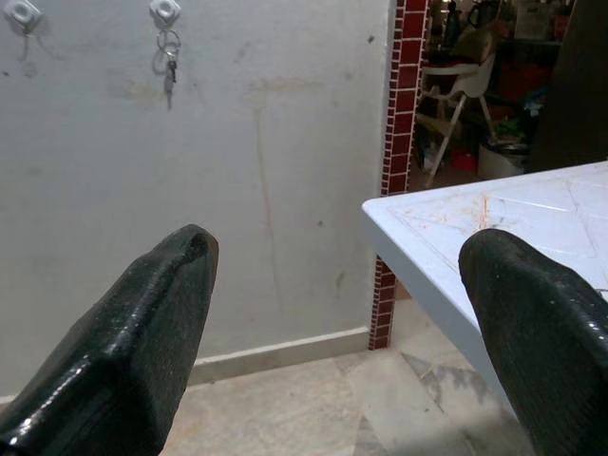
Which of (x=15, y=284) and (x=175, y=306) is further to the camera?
(x=15, y=284)

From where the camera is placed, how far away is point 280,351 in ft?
3.683

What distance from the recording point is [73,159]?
0.791 meters

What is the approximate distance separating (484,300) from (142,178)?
0.846m

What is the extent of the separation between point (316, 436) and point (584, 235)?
0.799 m

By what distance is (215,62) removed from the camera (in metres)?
0.773

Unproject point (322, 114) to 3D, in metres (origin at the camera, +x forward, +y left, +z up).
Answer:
(0.867, -0.048, 0.238)

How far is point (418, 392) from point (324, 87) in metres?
0.845

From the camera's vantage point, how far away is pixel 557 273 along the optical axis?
73 millimetres

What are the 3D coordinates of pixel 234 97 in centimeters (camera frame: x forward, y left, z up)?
(81.0, 14.1, 25.8)

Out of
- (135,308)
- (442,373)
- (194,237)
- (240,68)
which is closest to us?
(135,308)

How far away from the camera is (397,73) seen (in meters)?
0.840

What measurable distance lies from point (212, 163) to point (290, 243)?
282mm

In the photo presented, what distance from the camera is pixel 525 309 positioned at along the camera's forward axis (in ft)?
0.242

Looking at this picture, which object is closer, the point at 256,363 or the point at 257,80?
the point at 257,80

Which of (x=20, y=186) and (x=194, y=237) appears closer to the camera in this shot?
(x=194, y=237)

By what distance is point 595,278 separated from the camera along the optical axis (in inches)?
14.05

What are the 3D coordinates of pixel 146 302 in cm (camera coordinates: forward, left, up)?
(6.4, 2.6, -1.4)

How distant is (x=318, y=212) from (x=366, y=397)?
1.753 ft

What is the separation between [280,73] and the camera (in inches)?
32.06

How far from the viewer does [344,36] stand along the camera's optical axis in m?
0.814

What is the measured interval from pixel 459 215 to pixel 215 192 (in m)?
0.570

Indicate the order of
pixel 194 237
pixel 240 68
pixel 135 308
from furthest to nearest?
1. pixel 240 68
2. pixel 194 237
3. pixel 135 308
